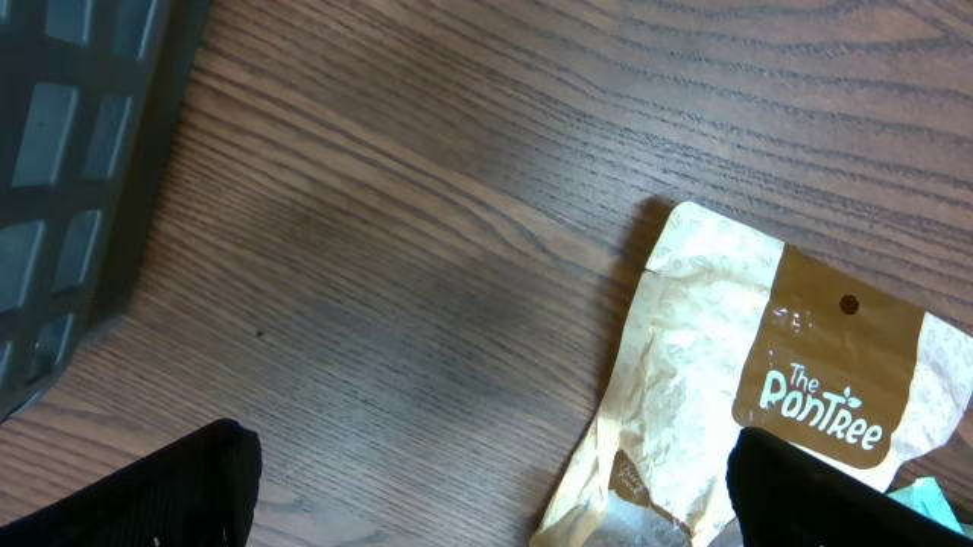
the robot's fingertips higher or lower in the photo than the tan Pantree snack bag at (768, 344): Lower.
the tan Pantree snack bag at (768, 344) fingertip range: 0.13 metres.
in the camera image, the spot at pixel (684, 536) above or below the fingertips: Below.
